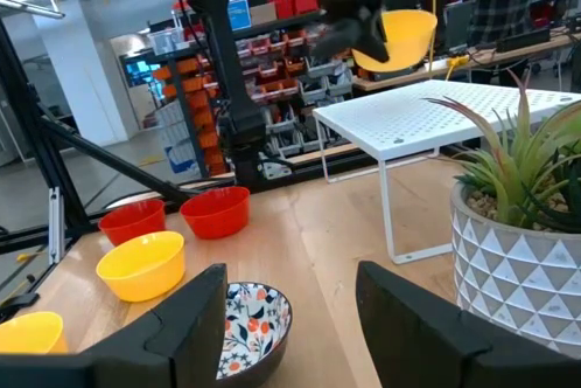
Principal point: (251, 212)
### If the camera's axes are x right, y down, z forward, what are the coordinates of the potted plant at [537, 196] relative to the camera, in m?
(0.167, -0.009, 0.221)

